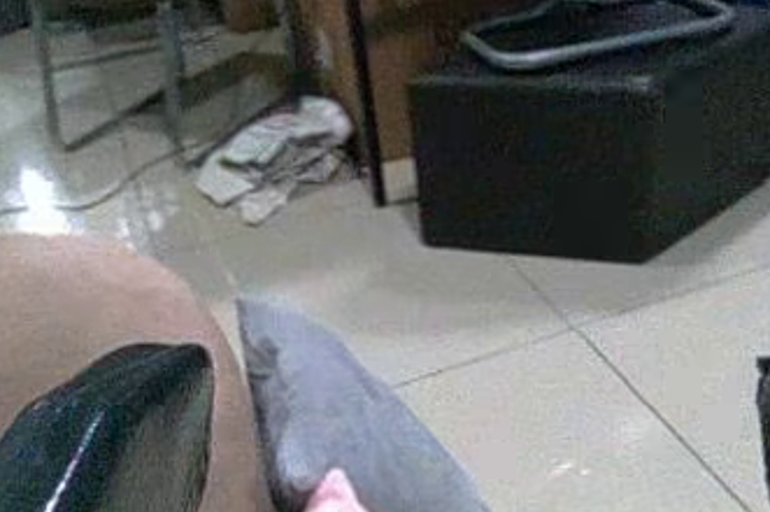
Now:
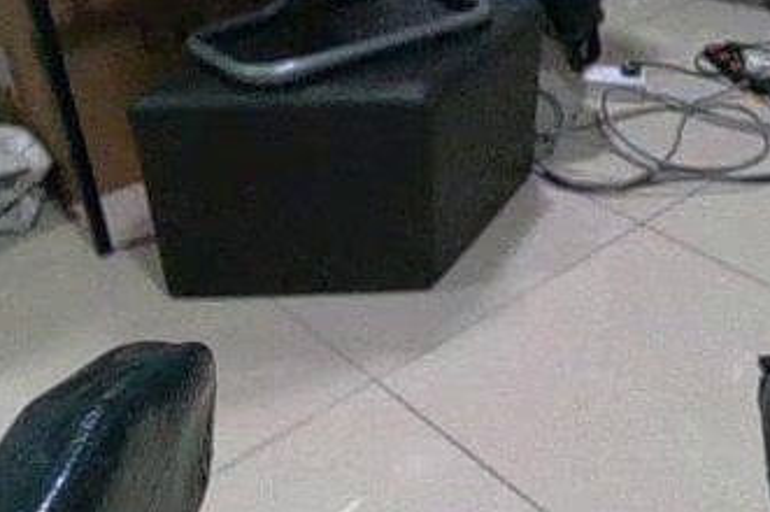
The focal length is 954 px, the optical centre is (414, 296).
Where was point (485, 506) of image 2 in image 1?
[642, 441]
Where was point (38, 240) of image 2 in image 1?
[332, 190]
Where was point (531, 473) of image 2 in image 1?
[692, 423]
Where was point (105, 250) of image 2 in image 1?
[381, 203]
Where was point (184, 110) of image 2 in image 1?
[448, 87]
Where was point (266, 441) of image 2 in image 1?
[473, 363]
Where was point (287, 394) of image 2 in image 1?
[499, 330]
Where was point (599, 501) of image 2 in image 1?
[748, 456]
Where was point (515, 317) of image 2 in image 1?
[716, 297]
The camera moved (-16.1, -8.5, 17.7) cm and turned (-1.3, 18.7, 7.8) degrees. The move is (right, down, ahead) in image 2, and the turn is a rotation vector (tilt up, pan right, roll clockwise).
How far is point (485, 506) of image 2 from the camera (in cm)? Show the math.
In image 1: (642, 441)
Lens distortion: small
Corrected for the turn = (642, 441) rotated by (1.3, -18.7, -7.8) degrees = (342, 405)
Shift in x = 342 - 485 = -143 px
Pixels from centre = 342 - 414 = -72 px
Depth = (focal length × move right - pixels from centre × move ahead) / shift = (954 × (-16.1) - (-72) × 17.7) / (-143) = (-15359.4 - (-1274.4)) / (-143) = -14085 / (-143) = 98.5 cm
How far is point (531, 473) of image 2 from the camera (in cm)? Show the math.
In image 1: (692, 423)
Lens distortion: small
Corrected for the turn = (692, 423) rotated by (1.3, -18.7, -7.8) degrees = (386, 380)
Shift in x = 386 - 531 = -145 px
Pixels from centre = 386 - 414 = -28 px
Depth = (focal length × move right - pixels from centre × move ahead) / shift = (954 × (-16.1) - (-28) × 17.7) / (-145) = (-15359.4 - (-495.6)) / (-145) = -14863.8 / (-145) = 102.5 cm
